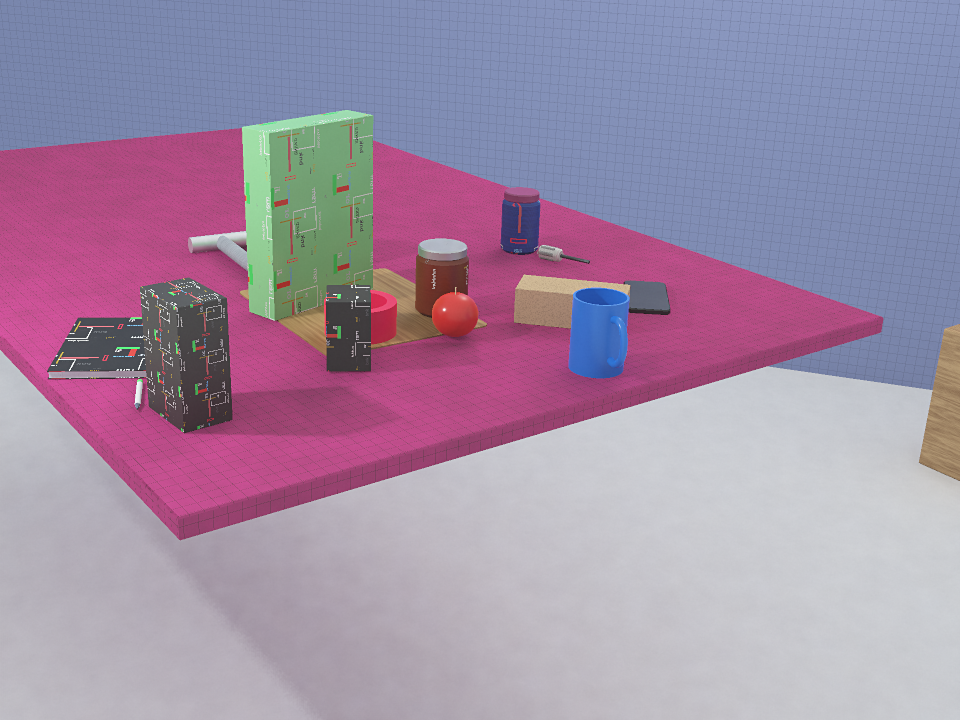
Input: Where along the depth axis is the spot at pixel (280, 59), counting from the camera? Give it in feet. Number only.
Output: 13.8
Input: What's the depth of the phone at pixel (648, 298) in this frame? Give it in feet. Number only.
Output: 6.2
Input: Depth comparison between the spot at pixel (89, 359) and the spot at pixel (841, 374): which is farther?
Output: spot at pixel (841, 374)
Input: What's the camera-distance offset of the jar at pixel (520, 220) beyond the box at pixel (307, 209)? Give it in feet. Number only.
Output: 1.1
